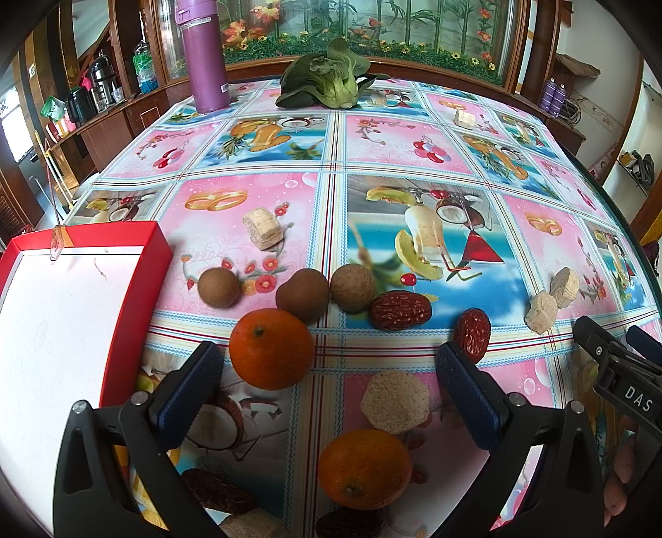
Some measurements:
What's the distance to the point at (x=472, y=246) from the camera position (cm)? Around 15.3 centimeters
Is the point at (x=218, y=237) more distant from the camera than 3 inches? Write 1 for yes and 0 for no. 1
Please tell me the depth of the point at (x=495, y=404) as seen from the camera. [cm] Around 6.1 centimeters
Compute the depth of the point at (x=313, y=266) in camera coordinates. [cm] Around 14.2 centimeters
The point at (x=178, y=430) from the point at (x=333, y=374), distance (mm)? Around 70 millimeters
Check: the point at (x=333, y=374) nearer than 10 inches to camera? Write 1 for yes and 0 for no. 1
